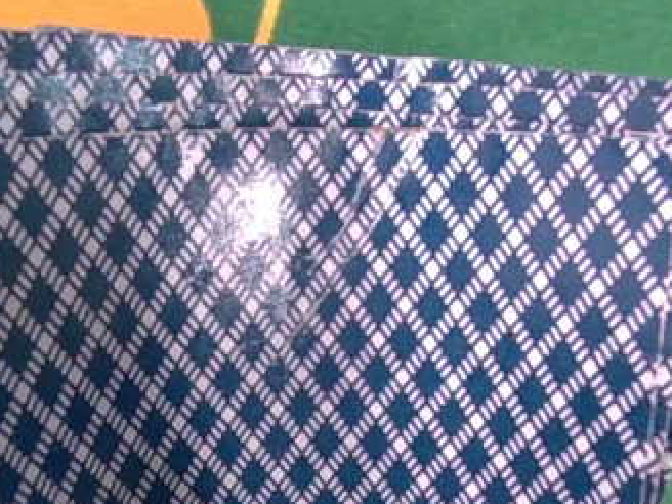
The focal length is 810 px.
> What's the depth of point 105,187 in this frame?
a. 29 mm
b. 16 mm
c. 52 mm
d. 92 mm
c
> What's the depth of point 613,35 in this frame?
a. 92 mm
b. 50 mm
a
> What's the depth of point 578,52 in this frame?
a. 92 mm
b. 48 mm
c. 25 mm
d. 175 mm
a
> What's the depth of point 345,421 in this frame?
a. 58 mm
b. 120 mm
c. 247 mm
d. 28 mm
a
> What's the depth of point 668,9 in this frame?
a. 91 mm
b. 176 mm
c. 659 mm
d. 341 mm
a
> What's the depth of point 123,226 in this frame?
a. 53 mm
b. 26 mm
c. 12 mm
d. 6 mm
a
